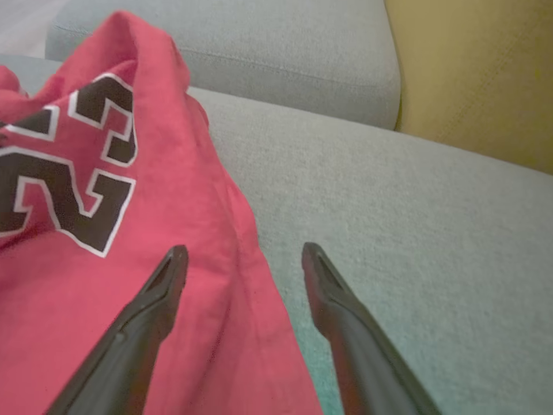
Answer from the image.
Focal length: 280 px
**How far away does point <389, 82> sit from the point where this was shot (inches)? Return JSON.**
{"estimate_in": 17.1}

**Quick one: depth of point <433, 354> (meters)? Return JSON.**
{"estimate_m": 0.140}

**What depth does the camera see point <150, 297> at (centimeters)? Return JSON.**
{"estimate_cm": 7.4}

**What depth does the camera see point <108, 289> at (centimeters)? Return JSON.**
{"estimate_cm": 11.7}

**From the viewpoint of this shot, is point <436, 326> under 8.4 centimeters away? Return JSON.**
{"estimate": false}

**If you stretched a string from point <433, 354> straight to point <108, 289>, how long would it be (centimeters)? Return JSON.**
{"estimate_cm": 15.7}

